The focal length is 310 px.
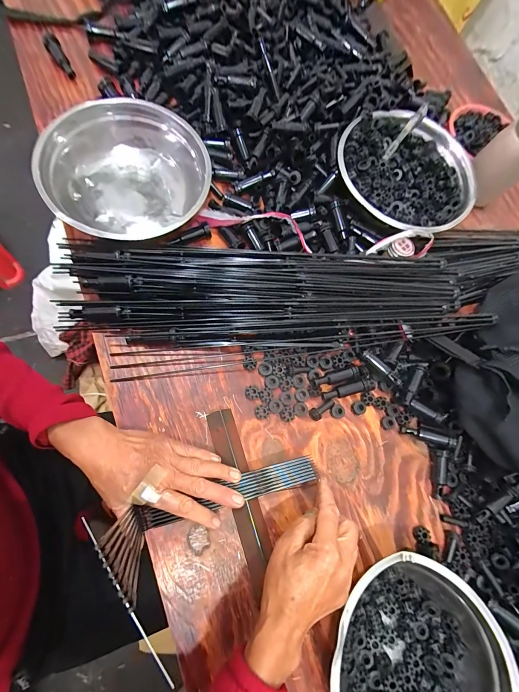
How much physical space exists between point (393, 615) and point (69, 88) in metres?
0.927

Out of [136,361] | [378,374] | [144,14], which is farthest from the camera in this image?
[144,14]

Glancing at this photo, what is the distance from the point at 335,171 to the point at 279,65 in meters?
0.218

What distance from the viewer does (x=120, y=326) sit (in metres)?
0.398

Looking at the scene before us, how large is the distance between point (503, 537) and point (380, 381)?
0.822 ft

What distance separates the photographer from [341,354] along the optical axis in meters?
0.454

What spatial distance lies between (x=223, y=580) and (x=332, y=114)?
2.362 feet

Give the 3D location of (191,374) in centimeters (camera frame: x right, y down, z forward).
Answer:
(-9.3, 4.2, 41.0)

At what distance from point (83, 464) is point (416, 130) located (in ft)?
2.366

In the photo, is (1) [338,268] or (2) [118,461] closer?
(2) [118,461]

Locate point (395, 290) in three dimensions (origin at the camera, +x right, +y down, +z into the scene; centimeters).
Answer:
(19.5, -7.6, 47.0)

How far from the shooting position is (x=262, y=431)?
40.5 centimetres

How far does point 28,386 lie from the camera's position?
33.2 cm

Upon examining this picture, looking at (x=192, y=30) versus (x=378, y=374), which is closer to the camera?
(x=378, y=374)

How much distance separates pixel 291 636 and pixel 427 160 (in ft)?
2.384

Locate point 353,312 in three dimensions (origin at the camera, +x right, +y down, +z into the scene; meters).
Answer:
(0.133, -0.044, 0.455)

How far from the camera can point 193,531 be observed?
34.8 centimetres

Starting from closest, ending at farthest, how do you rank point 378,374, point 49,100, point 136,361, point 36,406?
point 36,406 < point 136,361 < point 378,374 < point 49,100

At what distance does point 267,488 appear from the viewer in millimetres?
360

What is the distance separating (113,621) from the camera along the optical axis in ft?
1.372

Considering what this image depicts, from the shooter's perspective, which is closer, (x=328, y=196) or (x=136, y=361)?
(x=136, y=361)

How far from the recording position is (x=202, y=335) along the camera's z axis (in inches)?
16.17

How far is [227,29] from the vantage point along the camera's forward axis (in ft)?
1.853
